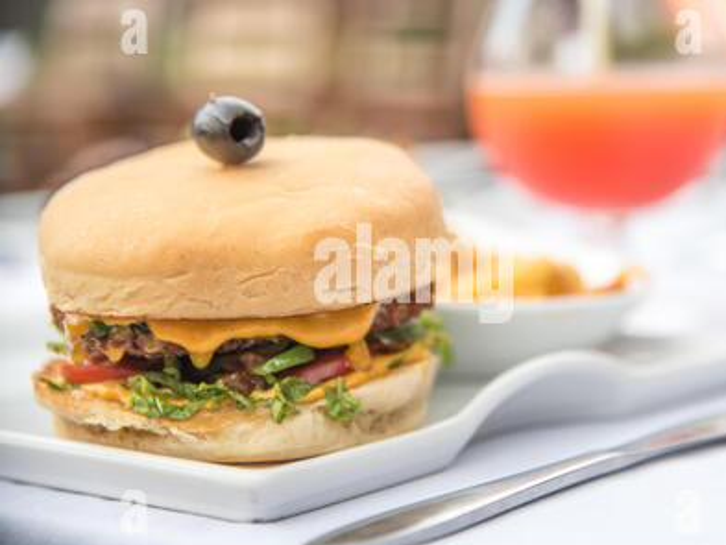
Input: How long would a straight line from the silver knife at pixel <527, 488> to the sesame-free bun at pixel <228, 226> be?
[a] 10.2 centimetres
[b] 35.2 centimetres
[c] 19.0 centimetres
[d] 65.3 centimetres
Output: a
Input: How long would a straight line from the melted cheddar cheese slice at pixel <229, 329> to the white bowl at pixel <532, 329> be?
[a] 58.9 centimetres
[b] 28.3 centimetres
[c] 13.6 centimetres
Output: c
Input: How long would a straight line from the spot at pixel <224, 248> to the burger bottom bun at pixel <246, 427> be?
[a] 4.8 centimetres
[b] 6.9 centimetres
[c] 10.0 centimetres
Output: a
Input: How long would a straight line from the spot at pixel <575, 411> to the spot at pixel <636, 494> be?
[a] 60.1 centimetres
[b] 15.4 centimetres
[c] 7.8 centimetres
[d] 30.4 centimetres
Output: c
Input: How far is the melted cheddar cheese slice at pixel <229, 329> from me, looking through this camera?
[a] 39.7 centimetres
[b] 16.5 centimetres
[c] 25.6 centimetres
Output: a
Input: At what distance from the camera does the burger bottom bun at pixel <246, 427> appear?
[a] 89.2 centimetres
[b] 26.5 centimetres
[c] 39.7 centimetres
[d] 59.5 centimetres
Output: c
